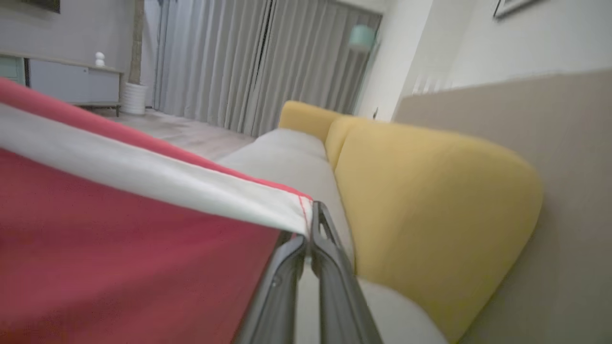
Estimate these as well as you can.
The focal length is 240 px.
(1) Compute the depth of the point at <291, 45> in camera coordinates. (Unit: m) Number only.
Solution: 3.221
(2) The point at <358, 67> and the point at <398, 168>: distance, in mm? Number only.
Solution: 3221
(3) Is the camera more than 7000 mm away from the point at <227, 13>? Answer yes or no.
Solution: no
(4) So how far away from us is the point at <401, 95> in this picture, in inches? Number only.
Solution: 64.1
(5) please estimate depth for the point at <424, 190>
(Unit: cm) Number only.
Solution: 48.8
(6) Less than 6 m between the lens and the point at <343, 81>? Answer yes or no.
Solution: yes
